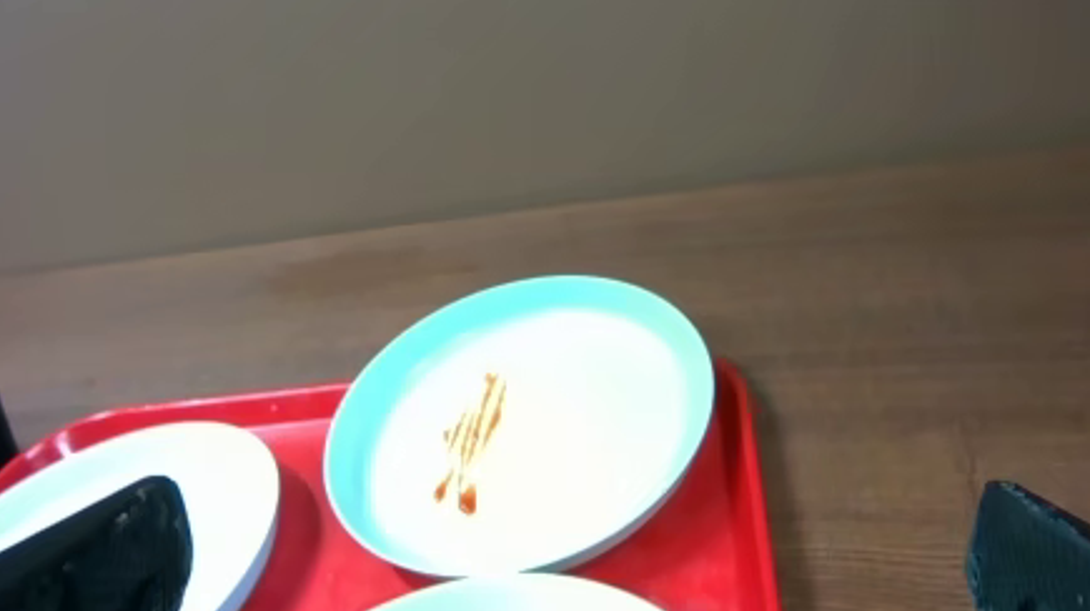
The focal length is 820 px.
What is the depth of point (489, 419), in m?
0.403
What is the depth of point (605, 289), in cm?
44.3
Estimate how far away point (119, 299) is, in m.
0.677
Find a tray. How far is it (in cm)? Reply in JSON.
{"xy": [695, 562], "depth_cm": 31.2}
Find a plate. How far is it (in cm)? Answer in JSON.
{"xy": [562, 359], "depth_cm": 43.1}
